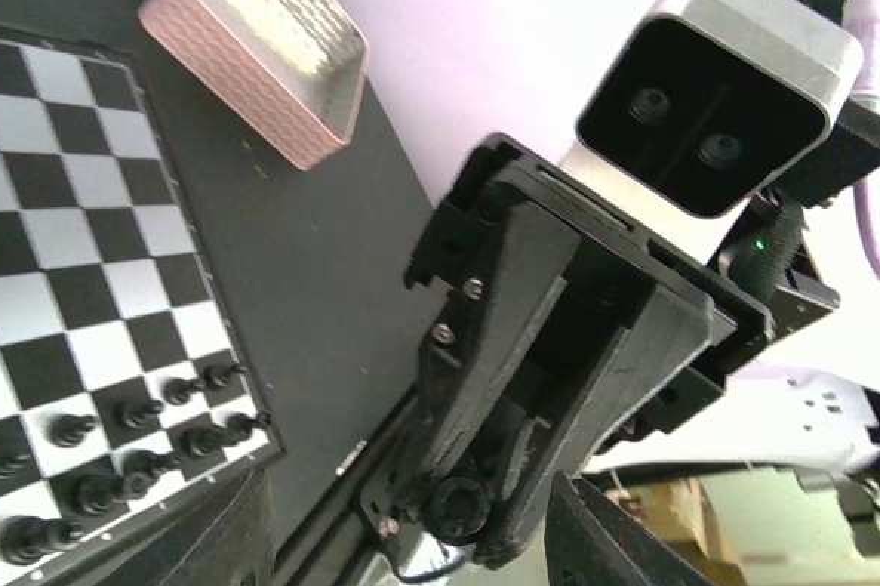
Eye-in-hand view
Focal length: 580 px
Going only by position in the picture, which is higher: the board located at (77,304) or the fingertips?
The board located at (77,304).
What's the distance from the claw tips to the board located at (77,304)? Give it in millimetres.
260 mm.
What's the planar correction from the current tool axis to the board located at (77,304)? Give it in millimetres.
170 mm to the left, then 53 mm down.
